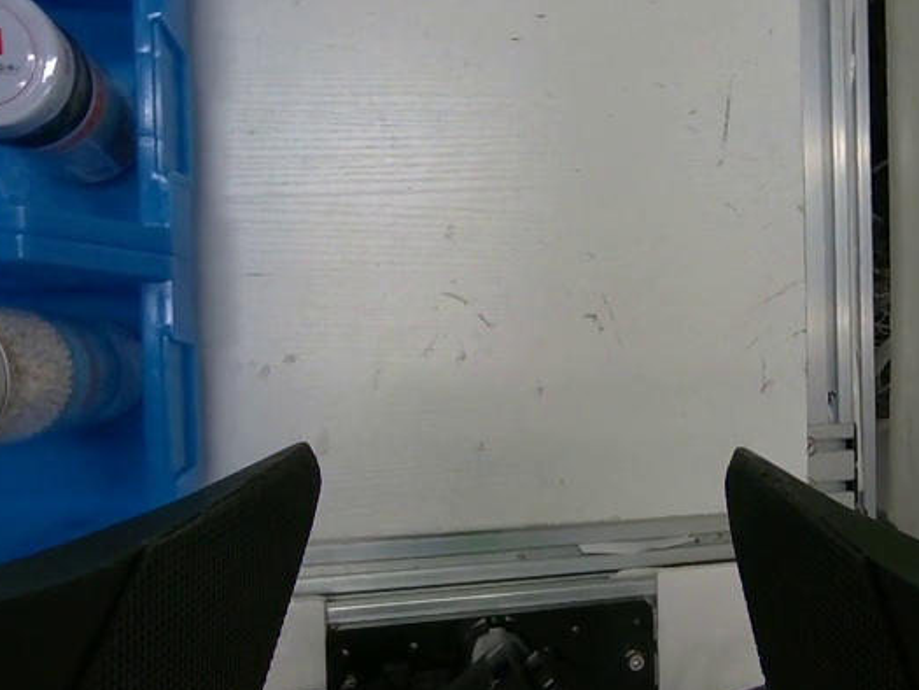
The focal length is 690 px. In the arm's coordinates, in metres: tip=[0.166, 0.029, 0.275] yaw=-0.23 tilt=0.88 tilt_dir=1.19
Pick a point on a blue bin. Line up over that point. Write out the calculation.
Blue bin: at (76, 249)
Going straight down, the gripper lands at: (461, 402)
Error right in the image ≈ -0.168 m
Error up in the image ≈ 0.070 m
Image right, in the arm's axes = (cos(yaw), sin(yaw)) = (cos(-0.23), sin(-0.23)) = (0.974, -0.228)
Image up, in the arm's axes = (-sin(yaw), cos(yaw)) = (0.228, 0.974)
Move = error right × image right + error up × image up = -0.168 × (0.974, -0.228) + 0.070 × (0.228, 0.974) = (-0.148, 0.106) m
Goal = tip + move = (0.166, 0.029) + (-0.148, 0.106) = (0.018, 0.135) m
Length of the move = √((-0.148)² + 0.106²) = 0.182 m
Already lined up (within 0.02 m)? 0.182 ≥ 0.02, so no
